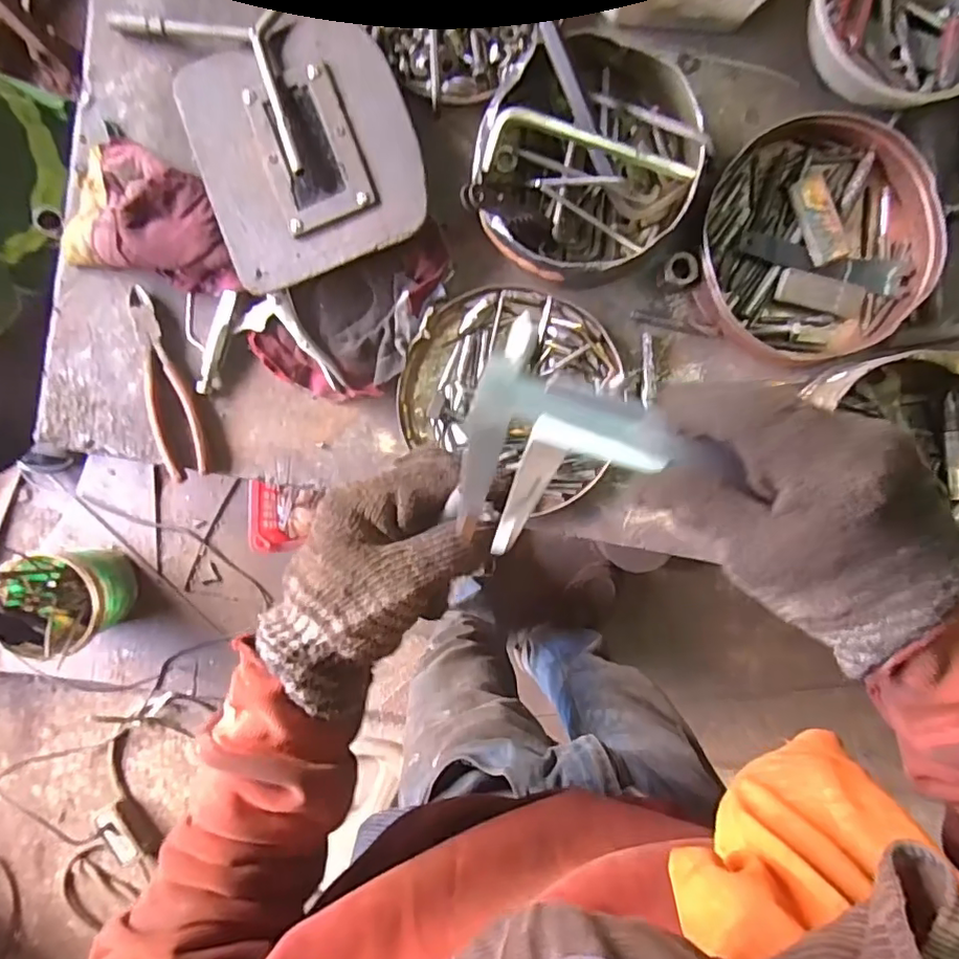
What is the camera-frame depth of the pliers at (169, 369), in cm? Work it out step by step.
Edge pixels: (137, 284), (197, 471)
Physical size parallel to the image plane ≈ 18.1 cm
Size in the image = √((197 - 137)² + (471 - 284)²) = 196 px
Focal length ≈ 590 px
Distance = focal length · physical size / size in the image = 590 · 18.1 / 196 = 54.5 cm
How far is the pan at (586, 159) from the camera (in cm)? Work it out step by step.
Edge pixels: (634, 48), (545, 280)
Physical size parallel to the image plane ≈ 21.1 cm
Size in the image = √((634 - 545)² + (280 - 48)²) = 248 px
Distance = focal length · physical size / size in the image = 590 · 21.1 / 248 = 50.2 cm
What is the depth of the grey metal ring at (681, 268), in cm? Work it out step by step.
Edge pixels: (682, 251), (682, 289)
Physical size parallel to the image plane ≈ 3.4 cm
Size in the image = 289 - 251 = 38 px
Distance = focal length · physical size / size in the image = 590 · 3.4 / 38 = 52.8 cm
